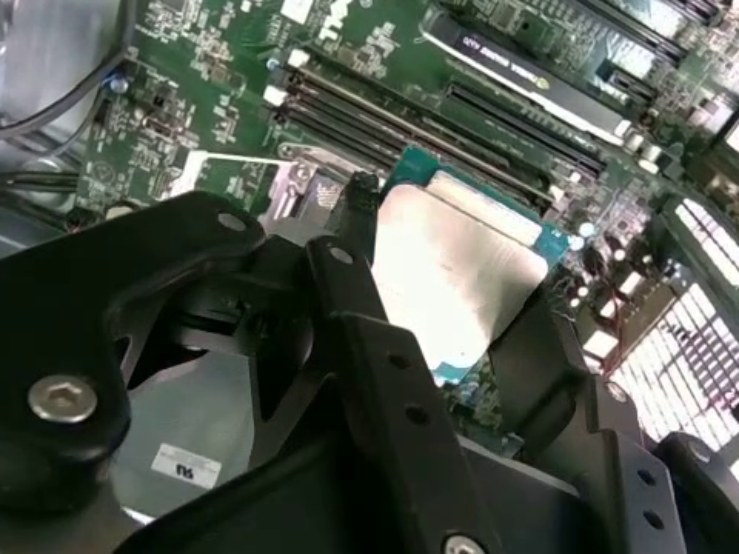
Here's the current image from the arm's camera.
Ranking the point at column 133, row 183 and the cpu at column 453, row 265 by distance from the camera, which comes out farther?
the point at column 133, row 183

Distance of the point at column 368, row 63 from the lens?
roughly 29.8 centimetres

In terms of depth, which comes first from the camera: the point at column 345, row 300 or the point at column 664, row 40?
the point at column 345, row 300

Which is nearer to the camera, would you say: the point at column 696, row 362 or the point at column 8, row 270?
the point at column 8, row 270

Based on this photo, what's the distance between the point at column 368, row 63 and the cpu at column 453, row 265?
roughly 18.5 centimetres

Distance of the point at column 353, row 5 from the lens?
roughly 28.6 centimetres

